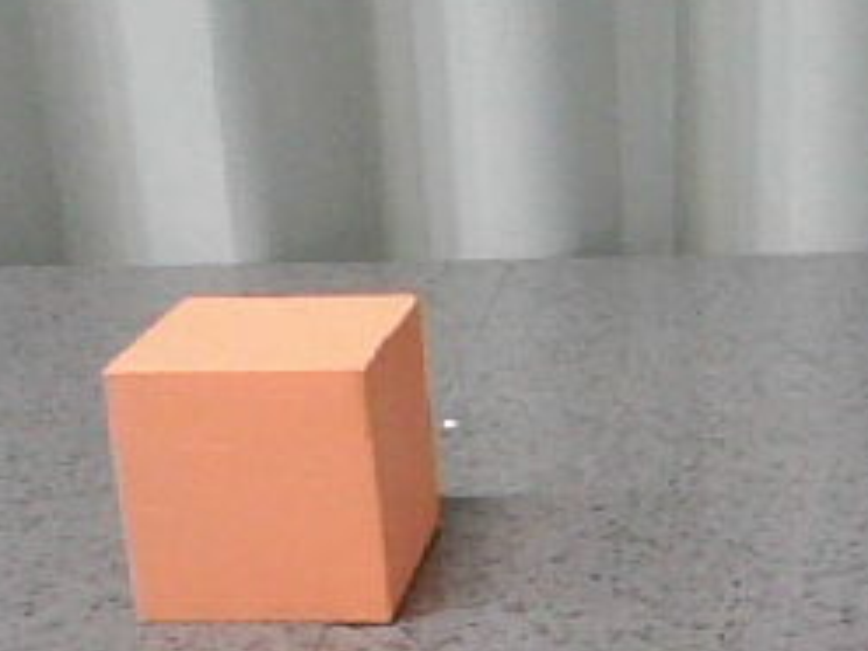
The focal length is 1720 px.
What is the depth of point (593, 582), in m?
0.414
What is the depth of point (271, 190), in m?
0.708
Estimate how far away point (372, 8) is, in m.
0.703
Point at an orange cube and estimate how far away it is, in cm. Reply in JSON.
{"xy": [271, 414], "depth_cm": 38.4}
